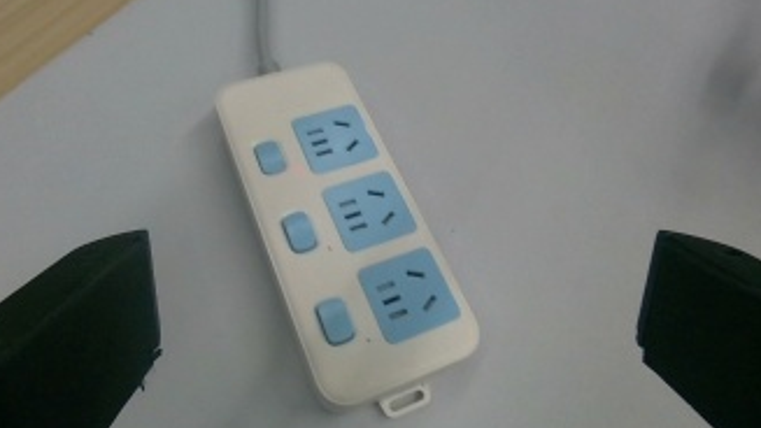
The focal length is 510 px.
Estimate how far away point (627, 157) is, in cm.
29.4
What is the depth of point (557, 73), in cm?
32.0
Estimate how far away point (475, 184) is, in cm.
27.5
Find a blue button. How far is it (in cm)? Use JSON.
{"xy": [331, 312], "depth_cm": 20.3}
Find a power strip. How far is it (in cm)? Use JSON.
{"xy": [378, 305], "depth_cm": 20.7}
